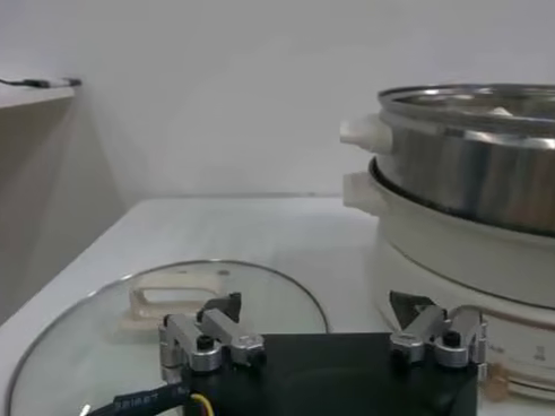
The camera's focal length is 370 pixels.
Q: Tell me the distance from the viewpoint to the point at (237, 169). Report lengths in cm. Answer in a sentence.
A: The z-distance from the camera to the point at (237, 169) is 72.2 cm.
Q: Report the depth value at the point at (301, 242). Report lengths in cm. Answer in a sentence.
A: The point at (301, 242) appears at a camera distance of 55.1 cm.
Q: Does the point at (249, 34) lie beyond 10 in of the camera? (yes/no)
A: yes
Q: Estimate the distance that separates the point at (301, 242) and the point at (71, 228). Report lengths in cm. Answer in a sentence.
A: The point at (301, 242) and the point at (71, 228) are 52.5 cm apart.
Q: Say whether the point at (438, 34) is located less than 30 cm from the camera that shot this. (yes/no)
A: no
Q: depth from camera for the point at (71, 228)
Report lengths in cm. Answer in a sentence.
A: The point at (71, 228) is at a depth of 79.5 cm.
